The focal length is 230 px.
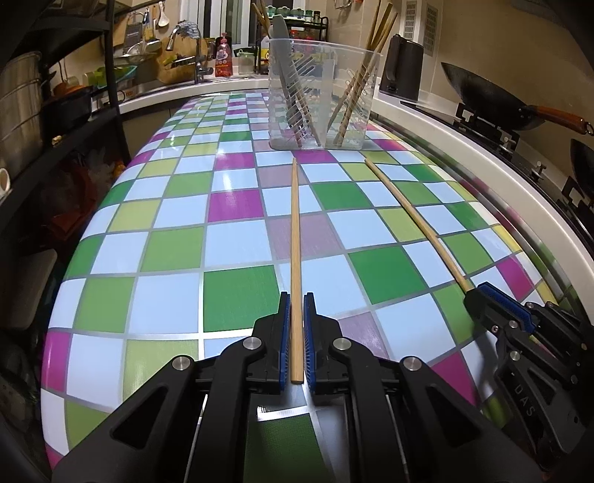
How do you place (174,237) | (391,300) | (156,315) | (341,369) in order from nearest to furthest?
(341,369) → (156,315) → (391,300) → (174,237)

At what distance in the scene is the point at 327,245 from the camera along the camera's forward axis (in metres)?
0.168

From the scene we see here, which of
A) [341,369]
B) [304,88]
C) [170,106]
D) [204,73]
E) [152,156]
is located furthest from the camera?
[204,73]

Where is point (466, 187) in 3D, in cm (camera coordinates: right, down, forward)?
(26.3, -8.6, 27.9)

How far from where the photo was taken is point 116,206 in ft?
0.599

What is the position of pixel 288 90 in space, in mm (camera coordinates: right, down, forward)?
(-12, -189, 241)

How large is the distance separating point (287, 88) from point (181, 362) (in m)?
0.293

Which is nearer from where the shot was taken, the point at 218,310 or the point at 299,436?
the point at 299,436

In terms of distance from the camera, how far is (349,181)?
0.789 ft

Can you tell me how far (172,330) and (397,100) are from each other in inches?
29.20

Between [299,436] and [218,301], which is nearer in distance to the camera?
[299,436]

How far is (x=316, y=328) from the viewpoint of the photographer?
0.088m

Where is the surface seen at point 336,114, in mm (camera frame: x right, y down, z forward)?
(53, -174, 275)

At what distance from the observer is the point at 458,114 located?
0.504 m

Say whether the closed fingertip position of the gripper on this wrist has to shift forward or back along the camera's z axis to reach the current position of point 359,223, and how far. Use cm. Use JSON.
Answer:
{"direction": "forward", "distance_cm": 5.8}

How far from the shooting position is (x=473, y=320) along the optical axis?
12.3 cm

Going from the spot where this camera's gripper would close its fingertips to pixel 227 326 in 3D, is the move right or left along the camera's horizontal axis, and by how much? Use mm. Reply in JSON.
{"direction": "left", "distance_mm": 39}

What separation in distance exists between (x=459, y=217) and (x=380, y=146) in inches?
7.29

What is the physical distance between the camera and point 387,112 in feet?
1.443

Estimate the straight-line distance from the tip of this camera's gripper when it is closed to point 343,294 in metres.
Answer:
0.030

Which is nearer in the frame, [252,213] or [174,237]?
[174,237]

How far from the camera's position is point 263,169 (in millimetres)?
249

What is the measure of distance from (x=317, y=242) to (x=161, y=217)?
138 mm

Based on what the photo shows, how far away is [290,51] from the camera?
200mm

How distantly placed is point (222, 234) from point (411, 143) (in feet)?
1.324

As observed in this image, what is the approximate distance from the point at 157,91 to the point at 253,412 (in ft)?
4.602

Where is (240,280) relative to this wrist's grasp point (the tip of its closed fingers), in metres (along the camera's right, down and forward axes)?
(-0.036, -0.010, 0.010)
